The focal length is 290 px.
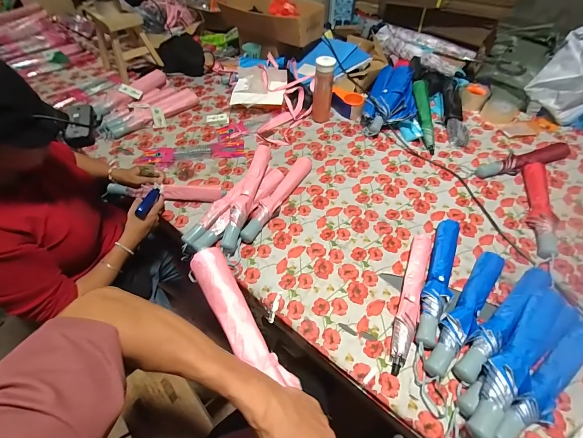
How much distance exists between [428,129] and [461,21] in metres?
0.886

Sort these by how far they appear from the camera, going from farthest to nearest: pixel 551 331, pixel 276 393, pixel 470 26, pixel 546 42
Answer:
1. pixel 546 42
2. pixel 470 26
3. pixel 551 331
4. pixel 276 393

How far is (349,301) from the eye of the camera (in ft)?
2.153

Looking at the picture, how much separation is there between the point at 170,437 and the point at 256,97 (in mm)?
1122

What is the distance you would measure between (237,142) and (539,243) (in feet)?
3.212

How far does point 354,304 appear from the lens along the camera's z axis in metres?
0.653

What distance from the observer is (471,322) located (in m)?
0.588

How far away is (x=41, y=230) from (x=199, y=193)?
1.220 feet

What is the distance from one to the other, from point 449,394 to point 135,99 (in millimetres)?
1468

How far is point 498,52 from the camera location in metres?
1.925

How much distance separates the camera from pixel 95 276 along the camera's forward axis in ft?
2.294

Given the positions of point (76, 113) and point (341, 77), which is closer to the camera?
point (76, 113)

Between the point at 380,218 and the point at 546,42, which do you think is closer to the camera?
the point at 380,218

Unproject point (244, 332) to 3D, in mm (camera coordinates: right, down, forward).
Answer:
(-63, 153, 388)

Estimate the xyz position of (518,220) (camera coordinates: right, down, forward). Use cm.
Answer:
(64.8, 0.4, 81.6)

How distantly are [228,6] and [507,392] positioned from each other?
1.751m

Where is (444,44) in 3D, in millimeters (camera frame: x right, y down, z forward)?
(786, -894, 1469)

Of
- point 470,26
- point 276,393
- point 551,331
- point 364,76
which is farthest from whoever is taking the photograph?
point 470,26

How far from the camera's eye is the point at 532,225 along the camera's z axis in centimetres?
79.4

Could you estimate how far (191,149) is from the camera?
1052 mm

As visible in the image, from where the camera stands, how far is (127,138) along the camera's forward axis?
112.1 cm

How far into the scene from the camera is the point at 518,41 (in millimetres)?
1950

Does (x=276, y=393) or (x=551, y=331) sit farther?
(x=551, y=331)
